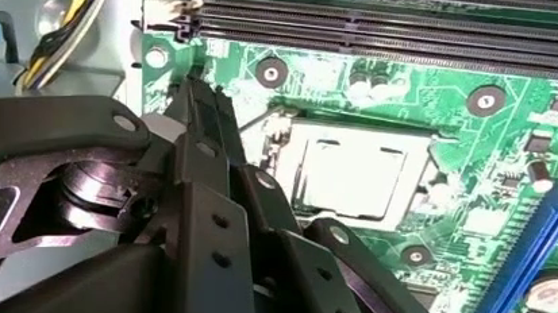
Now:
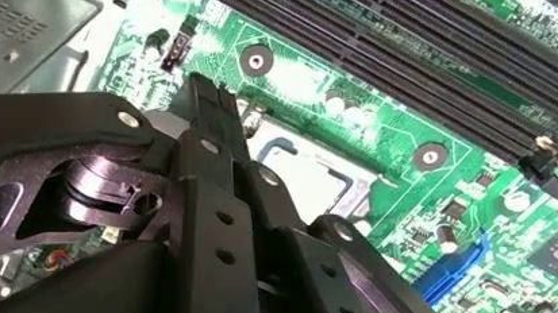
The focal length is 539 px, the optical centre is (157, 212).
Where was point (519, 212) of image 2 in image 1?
out of view
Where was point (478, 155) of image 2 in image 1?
[541, 82]
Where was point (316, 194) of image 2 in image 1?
[379, 173]
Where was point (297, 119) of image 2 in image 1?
[332, 111]
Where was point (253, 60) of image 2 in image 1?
[268, 73]
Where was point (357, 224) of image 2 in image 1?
[435, 188]
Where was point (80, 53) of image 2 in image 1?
hidden
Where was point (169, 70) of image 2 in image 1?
hidden
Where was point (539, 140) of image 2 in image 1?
out of view
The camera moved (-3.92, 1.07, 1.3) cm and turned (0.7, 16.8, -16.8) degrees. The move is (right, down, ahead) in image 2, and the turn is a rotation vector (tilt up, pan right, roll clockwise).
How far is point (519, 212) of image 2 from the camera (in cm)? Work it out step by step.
Match in image 1: out of view, so can't triangulate
Depth ≈ 20.5 cm
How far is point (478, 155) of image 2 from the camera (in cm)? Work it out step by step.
Match in image 1: (541, 82)
Lens distortion: too large to triangulate
Depth ≈ 19.6 cm
